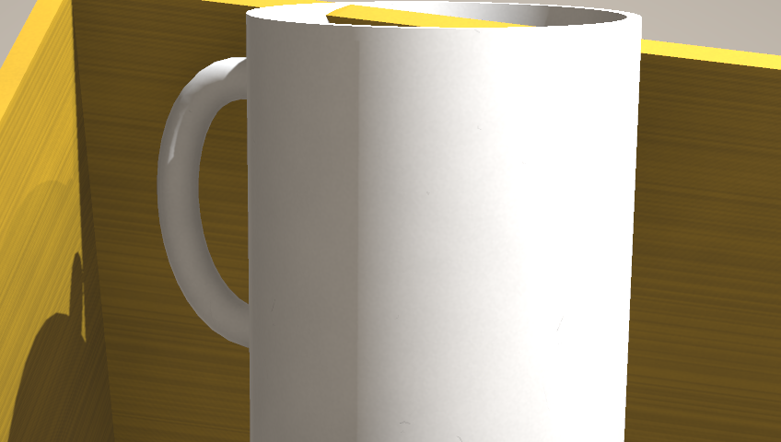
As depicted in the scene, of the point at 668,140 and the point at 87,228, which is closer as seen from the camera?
the point at 668,140

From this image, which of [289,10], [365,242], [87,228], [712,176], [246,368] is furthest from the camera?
[246,368]

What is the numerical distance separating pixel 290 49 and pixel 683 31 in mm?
2052

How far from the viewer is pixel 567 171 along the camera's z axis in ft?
0.97

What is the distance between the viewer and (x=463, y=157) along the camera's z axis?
28.8 cm

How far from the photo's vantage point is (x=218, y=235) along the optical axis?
0.40m

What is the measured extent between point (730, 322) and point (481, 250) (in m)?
0.13

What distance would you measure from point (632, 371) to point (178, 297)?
126mm

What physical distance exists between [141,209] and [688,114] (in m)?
0.14

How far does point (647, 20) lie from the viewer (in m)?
2.30

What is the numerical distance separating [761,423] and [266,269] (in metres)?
0.18

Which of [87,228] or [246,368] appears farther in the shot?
[246,368]

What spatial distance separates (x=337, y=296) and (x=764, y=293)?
142 mm

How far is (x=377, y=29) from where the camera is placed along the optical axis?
28.5 cm

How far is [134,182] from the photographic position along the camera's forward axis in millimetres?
393

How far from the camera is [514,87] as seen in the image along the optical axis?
0.940 feet

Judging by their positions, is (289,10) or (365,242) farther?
(289,10)

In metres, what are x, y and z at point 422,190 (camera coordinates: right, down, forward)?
(0.006, -0.006, 0.289)

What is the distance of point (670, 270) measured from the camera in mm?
390

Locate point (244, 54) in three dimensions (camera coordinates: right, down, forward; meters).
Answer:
(-0.035, -0.040, 0.362)

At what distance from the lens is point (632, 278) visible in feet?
1.29

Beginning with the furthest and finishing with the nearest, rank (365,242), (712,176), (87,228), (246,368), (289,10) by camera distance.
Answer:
(246,368) → (87,228) → (712,176) → (289,10) → (365,242)

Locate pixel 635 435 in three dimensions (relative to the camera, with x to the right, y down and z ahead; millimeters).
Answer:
(70, 61, 434)
